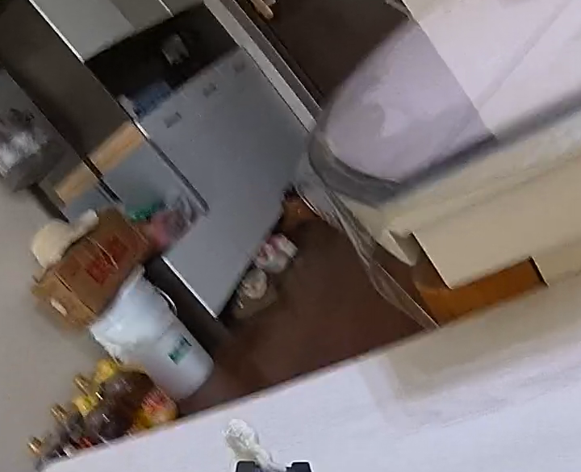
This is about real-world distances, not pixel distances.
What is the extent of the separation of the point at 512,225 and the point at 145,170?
2.322 meters

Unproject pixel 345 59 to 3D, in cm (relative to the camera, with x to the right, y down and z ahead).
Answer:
(31.4, -101.3, 331.4)

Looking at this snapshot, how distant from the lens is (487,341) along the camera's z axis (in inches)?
11.44

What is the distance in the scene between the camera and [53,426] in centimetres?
187.2

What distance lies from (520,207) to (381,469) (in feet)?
0.469

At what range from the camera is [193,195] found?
2.491m

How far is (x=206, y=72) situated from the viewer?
9.636 feet

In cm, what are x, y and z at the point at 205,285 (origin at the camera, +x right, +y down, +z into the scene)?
(-33.5, 19.1, 234.6)

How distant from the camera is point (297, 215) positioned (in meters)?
2.868

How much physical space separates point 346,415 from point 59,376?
1.917 metres

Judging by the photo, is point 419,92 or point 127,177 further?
point 127,177

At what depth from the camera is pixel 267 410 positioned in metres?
0.376

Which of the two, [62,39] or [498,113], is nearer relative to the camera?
[498,113]

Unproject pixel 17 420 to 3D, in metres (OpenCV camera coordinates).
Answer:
(-0.917, 0.593, 1.789)

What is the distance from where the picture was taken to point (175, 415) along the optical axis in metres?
2.008

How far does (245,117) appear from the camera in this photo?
3.033 meters

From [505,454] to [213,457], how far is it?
212 millimetres

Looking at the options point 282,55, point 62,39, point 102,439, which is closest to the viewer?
point 102,439

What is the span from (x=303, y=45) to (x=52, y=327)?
2.148 meters

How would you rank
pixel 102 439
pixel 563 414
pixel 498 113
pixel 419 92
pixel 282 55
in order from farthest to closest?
1. pixel 282 55
2. pixel 102 439
3. pixel 419 92
4. pixel 498 113
5. pixel 563 414

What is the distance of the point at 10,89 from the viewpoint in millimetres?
2352

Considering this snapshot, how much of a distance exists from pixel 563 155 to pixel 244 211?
2.480 m

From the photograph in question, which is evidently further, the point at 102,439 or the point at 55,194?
the point at 55,194
